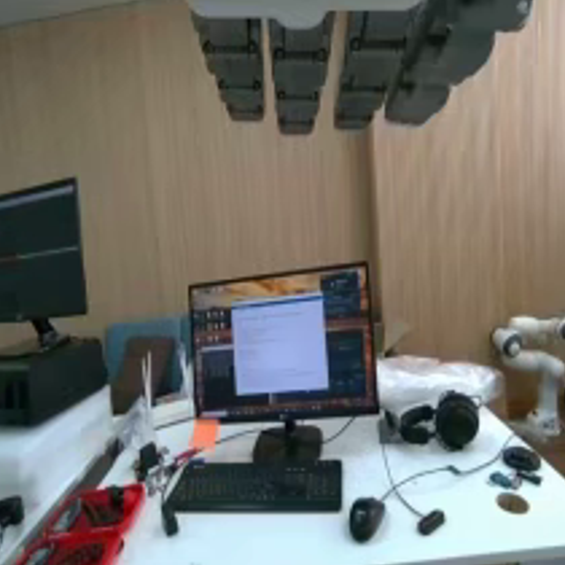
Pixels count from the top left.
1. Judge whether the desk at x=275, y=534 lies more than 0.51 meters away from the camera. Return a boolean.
True
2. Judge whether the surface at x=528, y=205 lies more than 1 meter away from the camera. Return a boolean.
True
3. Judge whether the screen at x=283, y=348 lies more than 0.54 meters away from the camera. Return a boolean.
True
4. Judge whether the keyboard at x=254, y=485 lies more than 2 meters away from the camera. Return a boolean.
False
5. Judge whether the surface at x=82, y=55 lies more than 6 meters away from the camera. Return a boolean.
False
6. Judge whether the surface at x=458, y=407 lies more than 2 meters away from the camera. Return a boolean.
False
